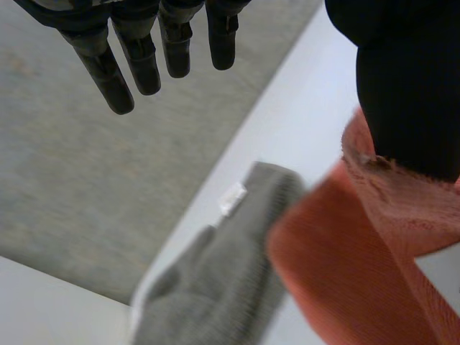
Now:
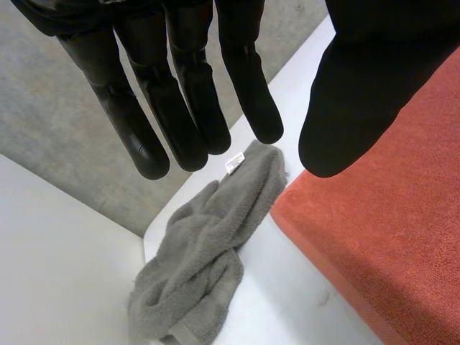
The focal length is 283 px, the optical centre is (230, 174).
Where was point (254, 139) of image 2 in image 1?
[254, 161]
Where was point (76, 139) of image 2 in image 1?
[27, 191]
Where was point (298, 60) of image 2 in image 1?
[299, 54]
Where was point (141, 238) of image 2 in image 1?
[128, 306]
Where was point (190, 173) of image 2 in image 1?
[181, 213]
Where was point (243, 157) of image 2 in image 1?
[242, 190]
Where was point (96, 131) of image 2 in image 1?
[52, 178]
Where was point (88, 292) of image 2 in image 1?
out of view
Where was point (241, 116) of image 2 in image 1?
[238, 133]
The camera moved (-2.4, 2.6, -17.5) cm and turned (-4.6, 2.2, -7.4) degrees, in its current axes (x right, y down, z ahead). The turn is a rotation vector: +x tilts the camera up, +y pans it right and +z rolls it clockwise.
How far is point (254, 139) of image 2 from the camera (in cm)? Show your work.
Same point in image 1: (254, 161)
Lens distortion: small
Corrected for the turn = (254, 161) rotated by (4.6, -2.2, 7.4) degrees = (246, 141)
Parallax in x = 246 - 254 = -8 px, too small to triangulate
Estimated depth ≈ 60.5 cm
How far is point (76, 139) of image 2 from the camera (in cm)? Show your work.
Same point in image 1: (27, 191)
Lens distortion: small
Corrected for the turn = (27, 191) rotated by (4.6, -2.2, 7.4) degrees = (11, 141)
Parallax in x = 11 - 76 = -65 px
Pixels from centre = 11 - 230 = -219 px
Depth = (focal length · move right - pixels from centre · move ahead) / parallax = (283 · (-2.4) - (-219) · (-17.5)) / (-65) = (-679.2 - 3832.5) / (-65) = -4511.7 / (-65) = 69.4 cm
